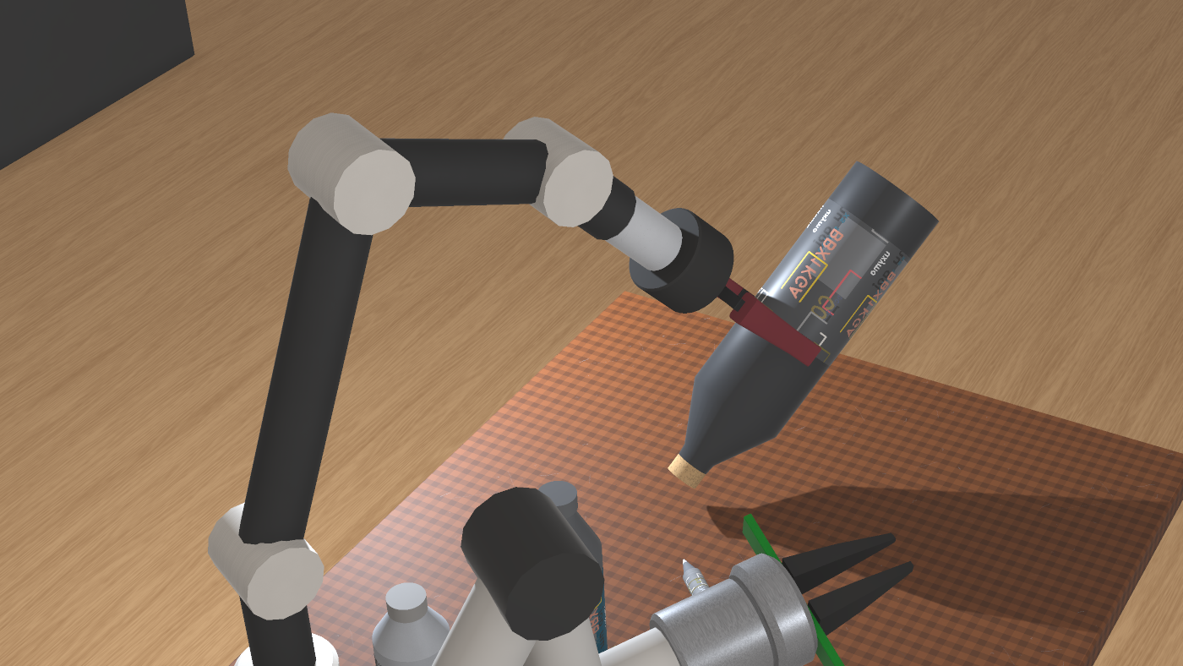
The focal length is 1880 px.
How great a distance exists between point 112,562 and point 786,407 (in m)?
1.421

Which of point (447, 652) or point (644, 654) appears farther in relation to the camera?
point (644, 654)

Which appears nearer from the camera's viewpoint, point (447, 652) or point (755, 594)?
point (447, 652)

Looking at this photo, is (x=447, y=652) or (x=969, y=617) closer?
(x=447, y=652)

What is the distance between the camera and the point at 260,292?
3292mm

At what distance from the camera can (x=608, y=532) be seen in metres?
1.631

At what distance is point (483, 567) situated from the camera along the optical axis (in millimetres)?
1102

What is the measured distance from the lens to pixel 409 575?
1597mm

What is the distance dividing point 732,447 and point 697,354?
24.5 cm

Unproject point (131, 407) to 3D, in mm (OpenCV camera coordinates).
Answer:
(-740, 120, 3023)

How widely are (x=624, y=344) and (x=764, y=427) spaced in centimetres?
29.7

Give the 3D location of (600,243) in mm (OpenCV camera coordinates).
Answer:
(16, -160, 3377)

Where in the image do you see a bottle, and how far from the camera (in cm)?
[812,304], 158.4 cm

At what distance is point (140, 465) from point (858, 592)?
187.9cm

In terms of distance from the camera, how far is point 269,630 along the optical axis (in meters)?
1.412

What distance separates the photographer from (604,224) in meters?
1.448

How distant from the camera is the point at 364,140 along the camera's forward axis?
49.76 inches

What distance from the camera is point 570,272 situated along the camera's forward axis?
10.832 feet
